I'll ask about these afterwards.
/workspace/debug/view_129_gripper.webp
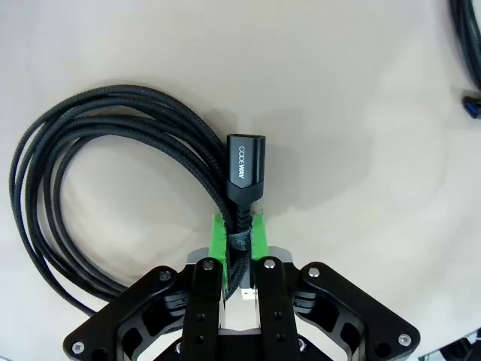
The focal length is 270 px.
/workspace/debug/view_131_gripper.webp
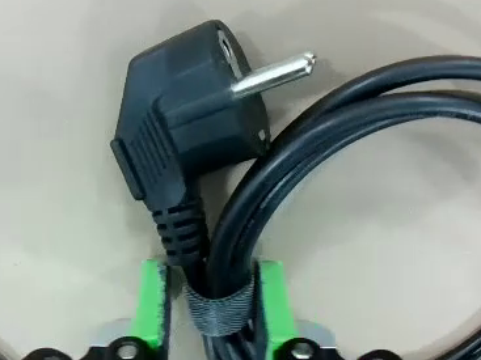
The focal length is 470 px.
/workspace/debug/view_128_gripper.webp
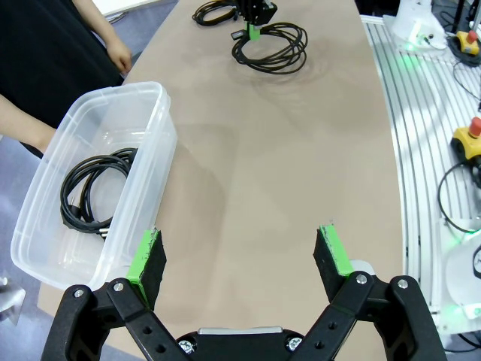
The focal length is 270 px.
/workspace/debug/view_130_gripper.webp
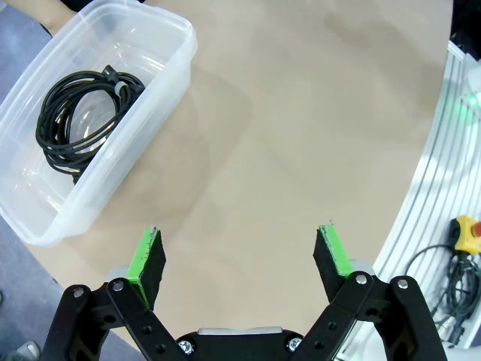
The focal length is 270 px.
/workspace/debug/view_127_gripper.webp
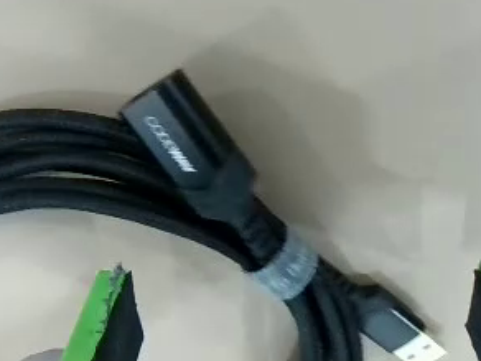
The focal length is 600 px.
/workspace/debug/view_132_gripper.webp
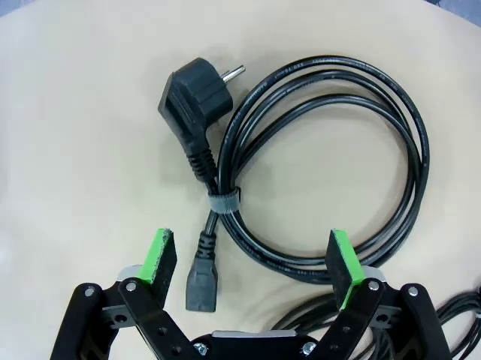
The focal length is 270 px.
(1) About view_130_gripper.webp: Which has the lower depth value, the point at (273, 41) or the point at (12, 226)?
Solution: the point at (12, 226)
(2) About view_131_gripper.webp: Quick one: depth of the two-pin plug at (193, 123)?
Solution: approximately 0.113 metres
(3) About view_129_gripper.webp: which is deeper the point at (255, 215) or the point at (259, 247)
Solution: the point at (255, 215)
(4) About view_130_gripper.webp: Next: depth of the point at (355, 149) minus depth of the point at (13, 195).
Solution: approximately 0.102 metres
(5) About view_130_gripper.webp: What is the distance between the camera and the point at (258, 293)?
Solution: approximately 0.346 metres
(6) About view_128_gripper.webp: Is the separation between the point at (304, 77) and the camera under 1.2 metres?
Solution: yes
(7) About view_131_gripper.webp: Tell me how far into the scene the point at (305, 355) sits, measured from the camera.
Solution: approximately 0.103 metres
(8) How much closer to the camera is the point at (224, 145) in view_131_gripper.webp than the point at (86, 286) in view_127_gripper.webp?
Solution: 0.048 metres
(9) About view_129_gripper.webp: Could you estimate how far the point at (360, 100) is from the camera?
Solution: approximately 0.133 metres
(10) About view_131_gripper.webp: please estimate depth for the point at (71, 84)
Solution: approximately 0.131 metres
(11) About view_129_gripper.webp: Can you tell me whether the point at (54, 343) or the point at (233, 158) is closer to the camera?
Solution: the point at (233, 158)
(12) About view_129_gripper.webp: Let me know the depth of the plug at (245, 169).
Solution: approximately 0.125 metres
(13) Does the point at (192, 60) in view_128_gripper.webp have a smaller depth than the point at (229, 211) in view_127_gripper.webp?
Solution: no
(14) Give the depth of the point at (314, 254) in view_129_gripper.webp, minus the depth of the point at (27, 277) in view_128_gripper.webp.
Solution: -1.279 metres
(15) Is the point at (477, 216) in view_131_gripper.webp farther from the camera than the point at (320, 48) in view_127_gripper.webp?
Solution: yes
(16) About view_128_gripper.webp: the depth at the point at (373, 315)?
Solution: approximately 0.094 metres
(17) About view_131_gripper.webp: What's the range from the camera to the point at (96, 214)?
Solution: approximately 0.145 metres
